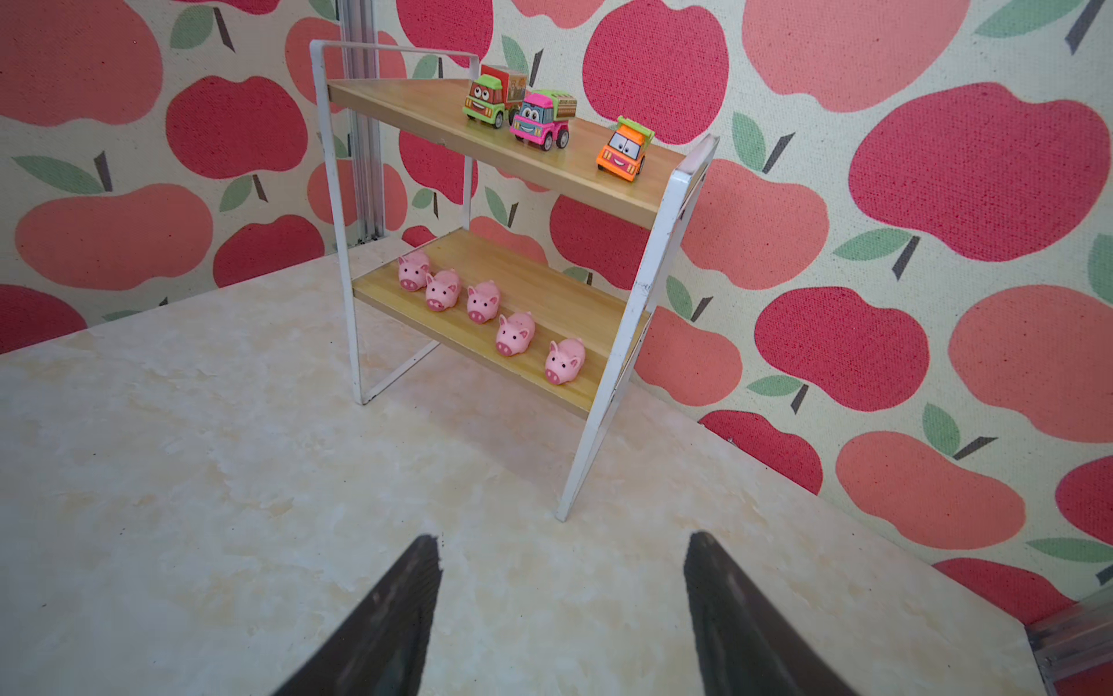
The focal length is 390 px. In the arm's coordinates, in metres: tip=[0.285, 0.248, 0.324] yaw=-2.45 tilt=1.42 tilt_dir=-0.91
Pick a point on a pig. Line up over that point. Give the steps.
Pig: pixel (566, 354)
Where the gripper would land: below the picture
Gap right in the picture ~ 0.033 m
Gap up in the picture ~ 0.230 m
Picture right, in the arm's axes = (cos(yaw), sin(yaw)) = (cos(-2.45), sin(-2.45)) = (-0.770, -0.638)
Picture up, in the arm's axes = (-sin(yaw), cos(yaw)) = (0.638, -0.770)
Move = gap right * picture right + gap up * picture up = 0.033 * (-0.770, -0.638) + 0.230 * (0.638, -0.770) = (0.121, -0.198) m
Goal = tip + move = (0.285, 0.248) + (0.121, -0.198) = (0.406, 0.050) m
Distance to move = sqrt(0.121**2 + (-0.198)**2) = 0.232 m
Already lined up (within 0.02 m)? 0.232 >= 0.02, so no
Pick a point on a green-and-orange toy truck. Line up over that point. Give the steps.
Green-and-orange toy truck: pixel (620, 158)
Where the gripper would land: below the picture
Gap right in the picture ~ 0.037 m
Gap up in the picture ~ 0.239 m
Picture right, in the arm's axes = (cos(yaw), sin(yaw)) = (cos(-2.45), sin(-2.45)) = (-0.770, -0.638)
Picture up, in the arm's axes = (-sin(yaw), cos(yaw)) = (0.638, -0.770)
Move = gap right * picture right + gap up * picture up = 0.037 * (-0.770, -0.638) + 0.239 * (0.638, -0.770) = (0.124, -0.208) m
Goal = tip + move = (0.285, 0.248) + (0.124, -0.208) = (0.409, 0.040) m
Distance to move = sqrt(0.124**2 + (-0.208)**2) = 0.242 m
Already lined up (within 0.02 m)? 0.242 >= 0.02, so no
